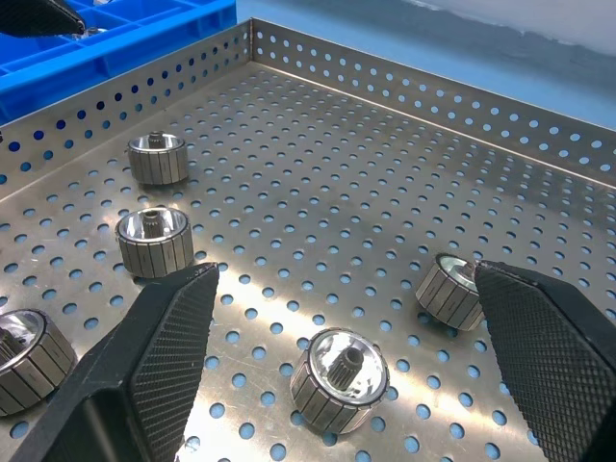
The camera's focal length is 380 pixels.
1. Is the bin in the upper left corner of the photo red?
No, the bin in the upper left corner is blue.
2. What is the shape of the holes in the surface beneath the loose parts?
The holes are round.
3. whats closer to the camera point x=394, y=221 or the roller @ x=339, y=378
the roller @ x=339, y=378
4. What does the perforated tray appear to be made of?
The perforated tray appears to be made of metal.
